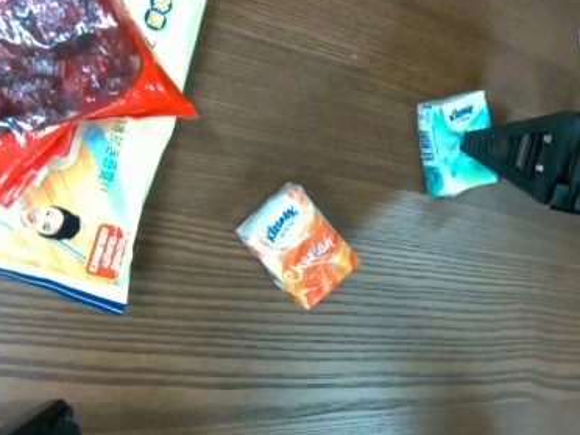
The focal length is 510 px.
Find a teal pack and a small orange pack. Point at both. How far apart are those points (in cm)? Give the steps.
Teal pack: pixel (451, 116), depth ≈ 37.7 cm
Small orange pack: pixel (289, 236), depth ≈ 32.8 cm
Gap in the image plane ≈ 14.8 cm
Depth gap = 37.7 - 32.8 = 4.9 cm
Distance = √(gap in the image plane² + depth gap²) = √(14.8² + 4.9²) = 15.6 cm
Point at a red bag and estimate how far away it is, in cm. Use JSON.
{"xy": [17, 35], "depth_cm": 22.2}
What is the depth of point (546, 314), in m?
0.501
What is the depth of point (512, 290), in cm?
47.4
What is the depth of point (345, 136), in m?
0.367
